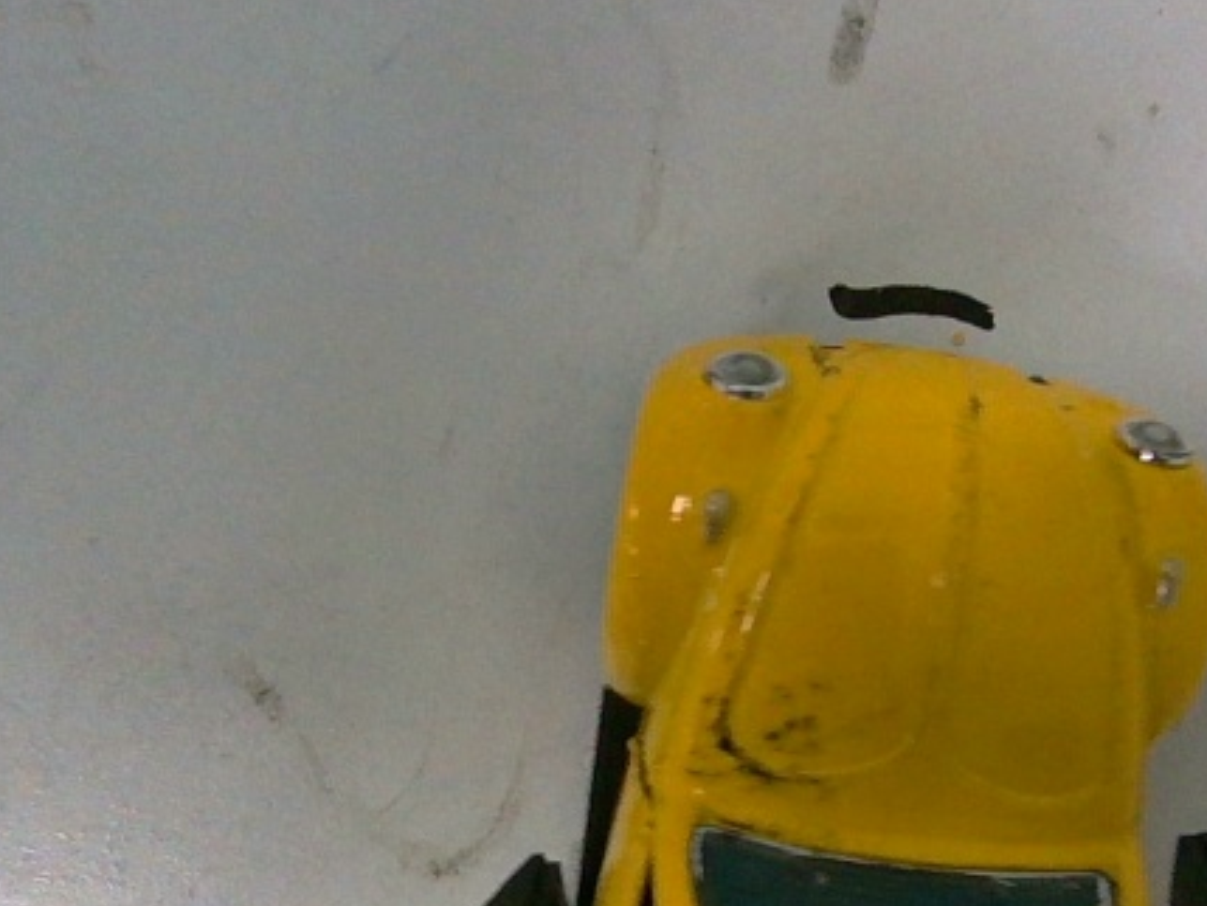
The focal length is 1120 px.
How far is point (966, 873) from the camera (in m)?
0.08
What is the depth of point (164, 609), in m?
0.10
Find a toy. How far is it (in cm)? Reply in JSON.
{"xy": [915, 777], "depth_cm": 7.9}
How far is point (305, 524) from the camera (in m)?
0.10
